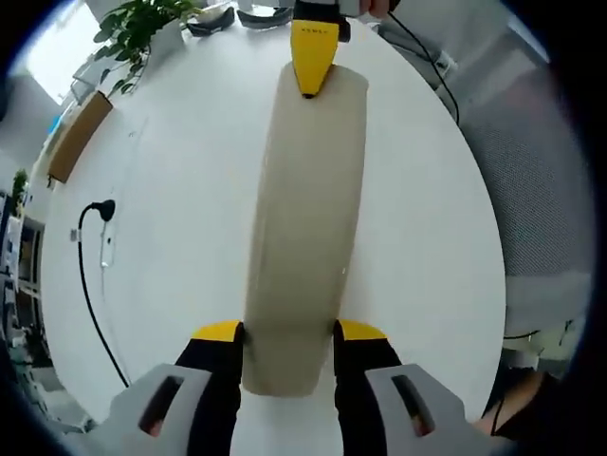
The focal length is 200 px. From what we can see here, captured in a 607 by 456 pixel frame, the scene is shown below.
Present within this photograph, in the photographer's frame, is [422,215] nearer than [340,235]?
No

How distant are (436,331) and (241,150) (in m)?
0.311

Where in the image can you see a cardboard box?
(82, 133)

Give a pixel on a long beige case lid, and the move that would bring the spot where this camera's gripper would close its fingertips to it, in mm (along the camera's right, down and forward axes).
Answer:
(307, 219), offset (9, -55, -26)

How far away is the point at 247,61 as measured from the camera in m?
0.295

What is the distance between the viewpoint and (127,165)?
0.249 m

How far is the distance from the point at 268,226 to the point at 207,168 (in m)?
0.176

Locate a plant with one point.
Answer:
[133, 32]

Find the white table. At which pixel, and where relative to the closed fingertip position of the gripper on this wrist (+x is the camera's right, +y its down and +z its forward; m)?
(172,219), offset (-0.147, -0.062, 0.088)

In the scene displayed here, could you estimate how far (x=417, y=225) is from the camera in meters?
0.189

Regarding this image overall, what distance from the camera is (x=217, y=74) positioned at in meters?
0.290

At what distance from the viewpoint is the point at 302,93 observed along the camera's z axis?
9.0cm

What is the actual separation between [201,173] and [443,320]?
1.097 feet

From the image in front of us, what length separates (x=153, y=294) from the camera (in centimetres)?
19.0

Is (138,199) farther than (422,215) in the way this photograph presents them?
Yes

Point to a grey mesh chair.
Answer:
(540, 189)

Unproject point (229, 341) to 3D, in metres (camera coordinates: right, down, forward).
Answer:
(-0.033, 0.056, 0.085)

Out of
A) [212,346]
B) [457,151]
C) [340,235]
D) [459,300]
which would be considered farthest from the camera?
[457,151]

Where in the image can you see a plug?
[109, 210]

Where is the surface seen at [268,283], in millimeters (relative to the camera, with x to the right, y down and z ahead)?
(-14, 28, 101)

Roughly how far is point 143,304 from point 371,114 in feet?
1.292

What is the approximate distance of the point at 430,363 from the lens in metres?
0.148

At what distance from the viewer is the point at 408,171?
206 mm
